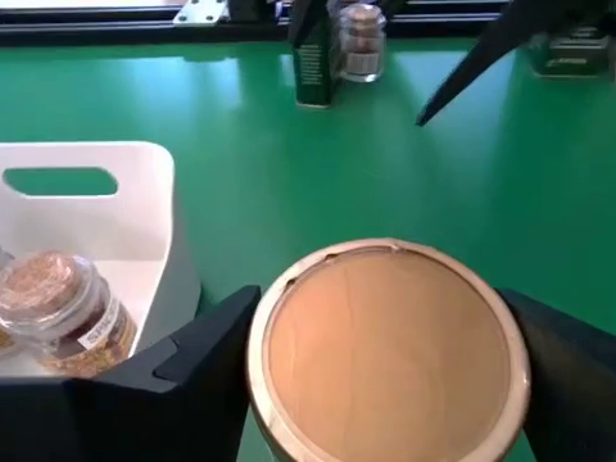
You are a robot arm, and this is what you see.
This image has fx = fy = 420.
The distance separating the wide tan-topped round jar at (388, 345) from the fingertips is 2.4 centimetres.
